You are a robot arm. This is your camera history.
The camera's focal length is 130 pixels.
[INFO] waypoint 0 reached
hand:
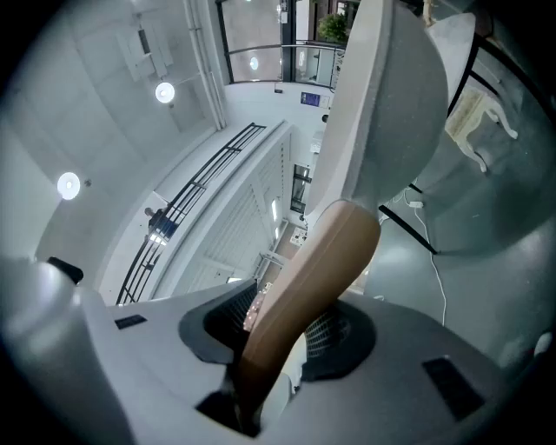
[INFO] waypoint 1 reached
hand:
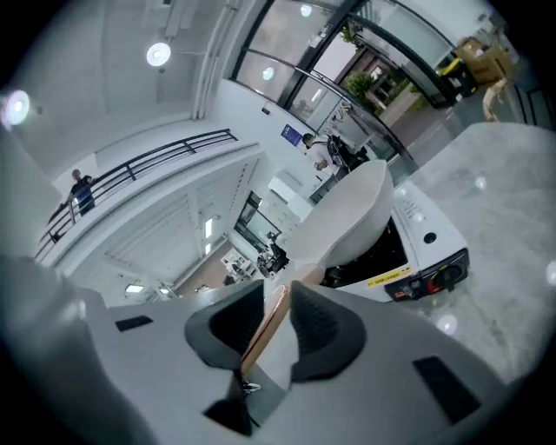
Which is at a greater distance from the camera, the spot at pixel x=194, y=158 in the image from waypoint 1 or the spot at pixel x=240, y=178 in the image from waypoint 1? Of the two, the spot at pixel x=194, y=158 in the image from waypoint 1 and the spot at pixel x=240, y=178 in the image from waypoint 1, the farther is the spot at pixel x=240, y=178 in the image from waypoint 1.
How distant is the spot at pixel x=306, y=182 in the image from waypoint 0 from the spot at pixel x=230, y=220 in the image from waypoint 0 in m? The estimated distance from the spot at pixel x=306, y=182 in the image from waypoint 0 to the spot at pixel x=230, y=220 in the image from waypoint 0 is 3.36 meters.
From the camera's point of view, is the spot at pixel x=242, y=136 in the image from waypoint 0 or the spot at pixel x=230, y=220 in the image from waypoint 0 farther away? Looking at the spot at pixel x=230, y=220 in the image from waypoint 0 and the spot at pixel x=242, y=136 in the image from waypoint 0, the one further back is the spot at pixel x=242, y=136 in the image from waypoint 0.
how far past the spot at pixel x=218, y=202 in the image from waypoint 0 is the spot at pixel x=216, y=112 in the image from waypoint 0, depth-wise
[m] How much farther the spot at pixel x=216, y=112 in the image from waypoint 0 is than the spot at pixel x=218, y=202 in the image from waypoint 0 from the camera: 0.91 meters.
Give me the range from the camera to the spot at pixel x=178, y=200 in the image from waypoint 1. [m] Seen from the camera, the spot at pixel x=178, y=200 in the image from waypoint 1 lies at a depth of 1.99 meters.
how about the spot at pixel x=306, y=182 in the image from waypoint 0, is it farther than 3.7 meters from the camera yes
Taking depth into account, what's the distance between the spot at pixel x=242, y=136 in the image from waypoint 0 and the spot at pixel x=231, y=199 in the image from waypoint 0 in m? The distance separating the spot at pixel x=242, y=136 in the image from waypoint 0 and the spot at pixel x=231, y=199 in the image from waypoint 0 is roughly 2.04 meters.
